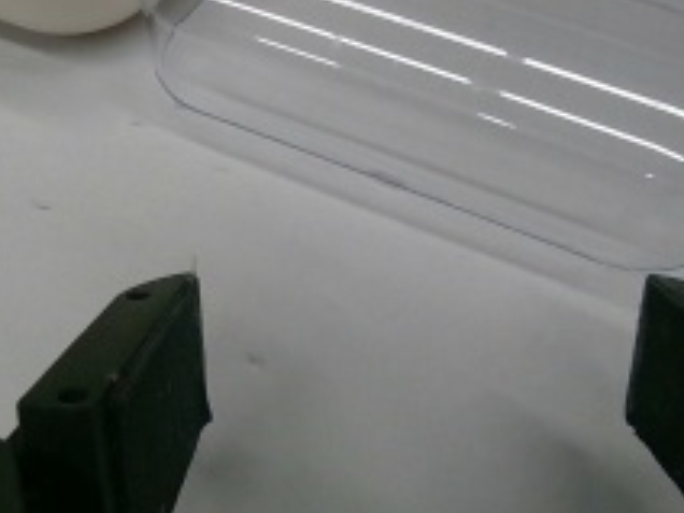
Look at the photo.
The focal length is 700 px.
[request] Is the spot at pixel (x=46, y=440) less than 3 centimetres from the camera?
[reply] No
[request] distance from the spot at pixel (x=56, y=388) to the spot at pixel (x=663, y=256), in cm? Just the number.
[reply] 11.2
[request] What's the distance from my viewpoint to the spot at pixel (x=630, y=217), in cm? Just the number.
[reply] 13.9
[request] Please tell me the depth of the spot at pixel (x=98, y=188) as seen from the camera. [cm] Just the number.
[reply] 14.1
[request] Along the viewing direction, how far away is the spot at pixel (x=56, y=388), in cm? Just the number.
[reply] 6.6
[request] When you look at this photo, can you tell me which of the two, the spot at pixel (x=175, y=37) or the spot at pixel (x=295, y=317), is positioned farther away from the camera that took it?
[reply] spot at pixel (x=175, y=37)
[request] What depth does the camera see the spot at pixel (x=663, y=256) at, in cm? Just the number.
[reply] 13.3
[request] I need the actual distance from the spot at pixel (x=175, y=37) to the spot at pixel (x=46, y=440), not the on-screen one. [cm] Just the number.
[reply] 12.5
